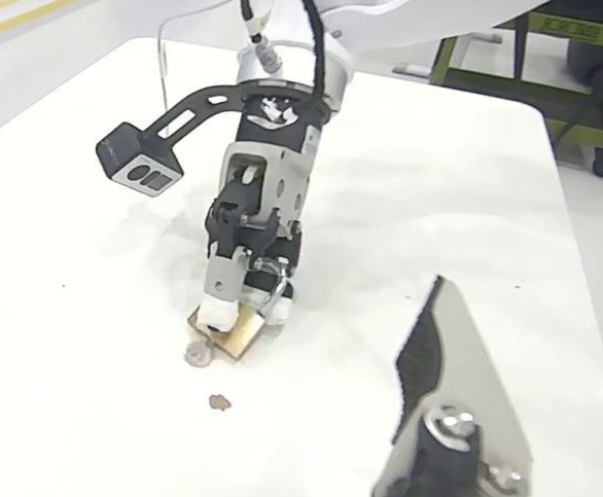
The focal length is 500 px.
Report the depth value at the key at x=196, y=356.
322 mm
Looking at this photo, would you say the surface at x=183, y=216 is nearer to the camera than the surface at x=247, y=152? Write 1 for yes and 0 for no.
0
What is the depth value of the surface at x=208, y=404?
298 mm
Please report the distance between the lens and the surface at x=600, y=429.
340 mm
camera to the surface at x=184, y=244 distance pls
407 mm
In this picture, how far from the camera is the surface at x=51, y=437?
258 mm
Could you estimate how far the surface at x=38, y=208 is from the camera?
409 mm
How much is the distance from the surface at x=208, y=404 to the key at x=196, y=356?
37 mm
